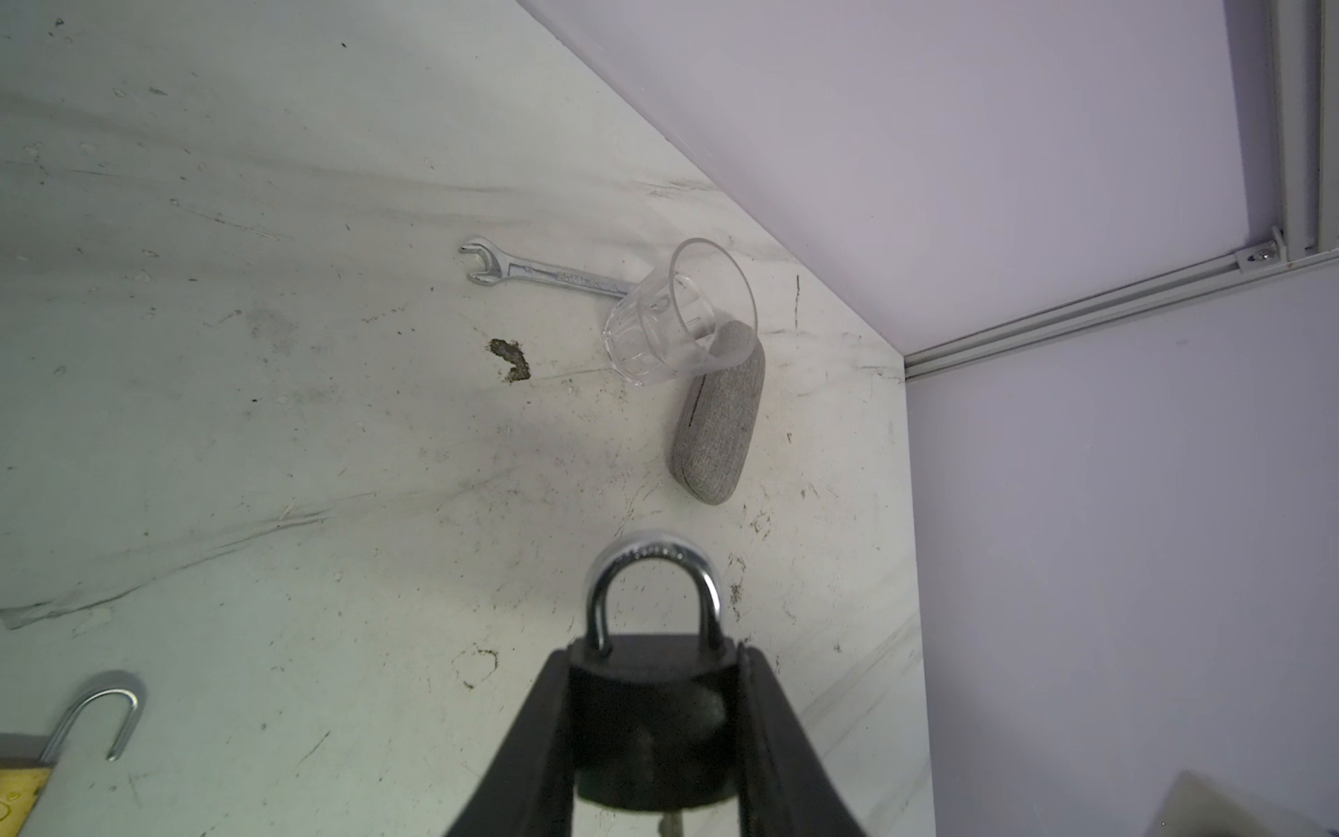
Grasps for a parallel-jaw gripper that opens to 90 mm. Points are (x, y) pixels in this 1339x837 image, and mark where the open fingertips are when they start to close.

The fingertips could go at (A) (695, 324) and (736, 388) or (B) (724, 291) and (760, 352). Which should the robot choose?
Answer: A

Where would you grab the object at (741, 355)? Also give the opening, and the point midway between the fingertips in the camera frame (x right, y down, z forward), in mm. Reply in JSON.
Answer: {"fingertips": [[642, 257], [693, 389]], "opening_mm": 90, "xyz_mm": [7, -56, 322]}

